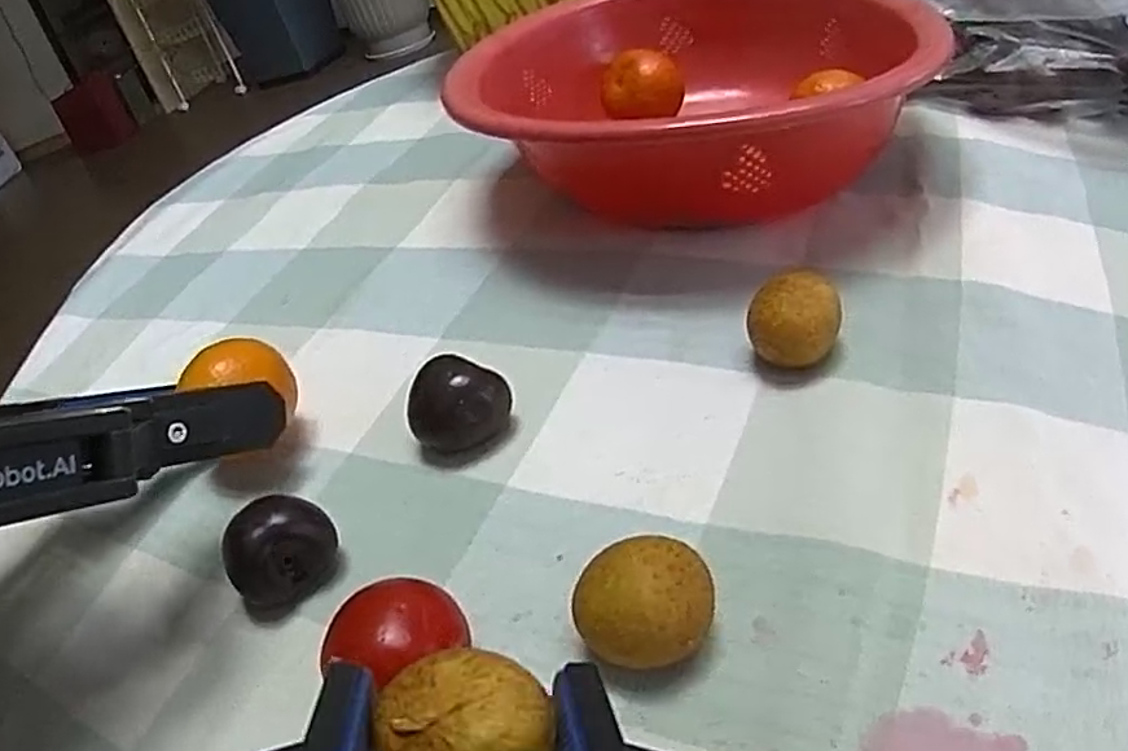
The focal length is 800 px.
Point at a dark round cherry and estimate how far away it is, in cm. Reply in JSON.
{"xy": [280, 548], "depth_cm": 19.3}
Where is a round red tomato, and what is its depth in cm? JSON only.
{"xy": [389, 624], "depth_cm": 15.7}
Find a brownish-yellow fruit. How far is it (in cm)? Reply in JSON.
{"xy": [460, 723], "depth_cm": 10.8}
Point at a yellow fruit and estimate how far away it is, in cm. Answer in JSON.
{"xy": [791, 320], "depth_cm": 18.9}
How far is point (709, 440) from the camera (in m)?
0.197
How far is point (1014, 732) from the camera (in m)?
0.121
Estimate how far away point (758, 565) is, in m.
0.168
